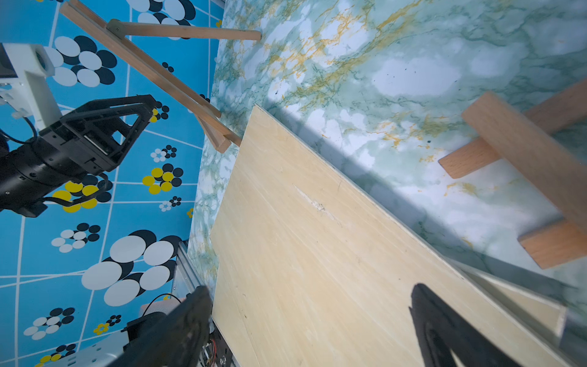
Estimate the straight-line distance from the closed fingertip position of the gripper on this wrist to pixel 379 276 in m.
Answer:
0.14

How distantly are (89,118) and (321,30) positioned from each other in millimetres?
321

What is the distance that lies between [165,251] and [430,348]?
769 mm

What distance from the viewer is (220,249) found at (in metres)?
0.43

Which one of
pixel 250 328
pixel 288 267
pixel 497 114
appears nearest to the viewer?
pixel 497 114

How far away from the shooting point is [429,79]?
198 millimetres

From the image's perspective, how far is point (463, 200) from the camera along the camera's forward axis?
0.17 metres

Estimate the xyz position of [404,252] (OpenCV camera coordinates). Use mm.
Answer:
(91, 62, 188)

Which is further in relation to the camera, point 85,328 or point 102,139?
point 85,328

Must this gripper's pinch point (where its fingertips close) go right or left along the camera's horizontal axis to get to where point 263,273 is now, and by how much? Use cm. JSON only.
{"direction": "left", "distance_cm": 6.5}

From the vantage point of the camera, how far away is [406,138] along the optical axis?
0.21m

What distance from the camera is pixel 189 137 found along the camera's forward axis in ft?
2.03

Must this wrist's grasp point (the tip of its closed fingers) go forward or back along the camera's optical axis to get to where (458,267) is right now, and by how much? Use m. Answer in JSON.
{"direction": "forward", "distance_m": 0.066}

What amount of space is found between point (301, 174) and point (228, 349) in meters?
0.35

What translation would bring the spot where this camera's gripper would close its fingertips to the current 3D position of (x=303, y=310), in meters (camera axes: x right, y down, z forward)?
(-0.003, 0.106, 0.168)

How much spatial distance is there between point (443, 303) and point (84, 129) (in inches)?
14.59

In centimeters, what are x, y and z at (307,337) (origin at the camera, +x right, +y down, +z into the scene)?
(0.3, 18.4, 25.5)

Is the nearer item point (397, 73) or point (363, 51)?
point (397, 73)

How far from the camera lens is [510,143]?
125 millimetres

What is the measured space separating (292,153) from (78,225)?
1.941ft

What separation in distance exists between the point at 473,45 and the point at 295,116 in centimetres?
21.4

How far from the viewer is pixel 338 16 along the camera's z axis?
27.8 cm

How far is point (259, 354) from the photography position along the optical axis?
31.4cm

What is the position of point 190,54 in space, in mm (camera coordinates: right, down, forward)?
(-329, -334, 587)

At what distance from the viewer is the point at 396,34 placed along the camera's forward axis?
0.22m

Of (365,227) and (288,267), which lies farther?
(288,267)

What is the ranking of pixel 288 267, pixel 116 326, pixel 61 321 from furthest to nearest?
pixel 116 326
pixel 61 321
pixel 288 267
